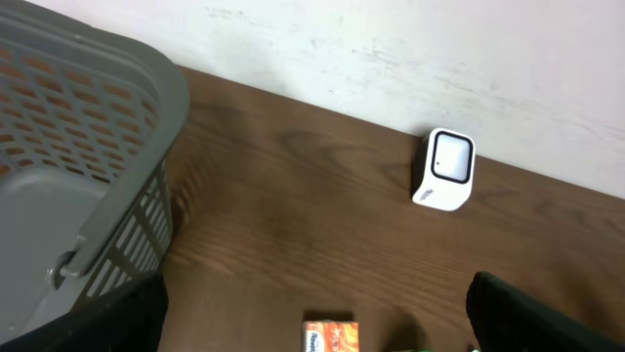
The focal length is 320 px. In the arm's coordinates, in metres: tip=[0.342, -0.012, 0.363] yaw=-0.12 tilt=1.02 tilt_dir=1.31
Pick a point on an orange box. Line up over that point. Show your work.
Orange box: pixel (330, 336)
Going straight down, the gripper lands at: (245, 349)
Error right in the image ≈ 0.104 m
Error up in the image ≈ 0.015 m
Image right, in the arm's axes = (cos(yaw), sin(yaw)) = (cos(-0.12), sin(-0.12)) = (0.993, -0.120)
Image up, in the arm's axes = (-sin(yaw), cos(yaw)) = (0.120, 0.993)
Move = error right × image right + error up × image up = 0.104 × (0.993, -0.120) + 0.015 × (0.120, 0.993) = (0.105, 0.002) m
Goal = tip + move = (0.342, -0.012) + (0.105, 0.002) = (0.447, -0.010) m
Length of the move = √(0.105² + 0.002²) = 0.105 m
Lined up before moving (within 0.02 m)? 0.105 ≥ 0.02, so no
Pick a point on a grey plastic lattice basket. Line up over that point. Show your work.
Grey plastic lattice basket: pixel (94, 94)
Going straight down, the gripper lands at: (245, 349)
Error right in the image ≈ -0.173 m
Error up in the image ≈ 0.193 m
Image right, in the arm's axes = (cos(yaw), sin(yaw)) = (cos(-0.12), sin(-0.12)) = (0.993, -0.120)
Image up, in the arm's axes = (-sin(yaw), cos(yaw)) = (0.120, 0.993)
Move = error right × image right + error up × image up = -0.173 × (0.993, -0.120) + 0.193 × (0.120, 0.993) = (-0.149, 0.212) m
Goal = tip + move = (0.342, -0.012) + (-0.149, 0.212) = (0.193, 0.200) m
Length of the move = √((-0.149)² + 0.212²) = 0.259 m
Lined up before moving (within 0.02 m)? 0.259 ≥ 0.02, so no
